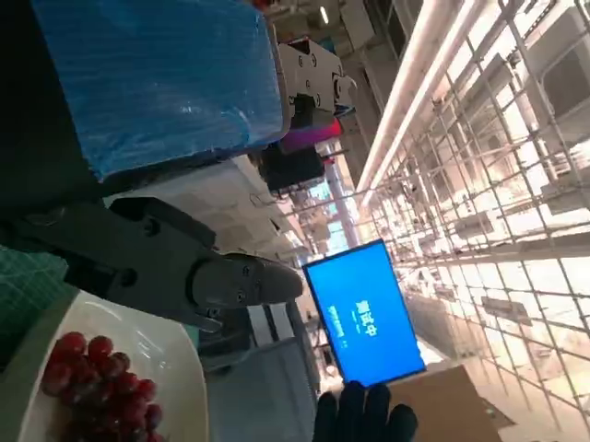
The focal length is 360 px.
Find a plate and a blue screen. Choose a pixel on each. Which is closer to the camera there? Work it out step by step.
Plate: at (175, 359), depth ≈ 40.9 cm
Blue screen: at (363, 312), depth ≈ 141.0 cm
Comparison: 40.9 < 141.0
Answer: plate
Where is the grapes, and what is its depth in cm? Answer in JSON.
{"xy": [101, 377], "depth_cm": 25.8}
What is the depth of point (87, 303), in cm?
31.5
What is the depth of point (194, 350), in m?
0.42
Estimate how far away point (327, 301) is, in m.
1.42
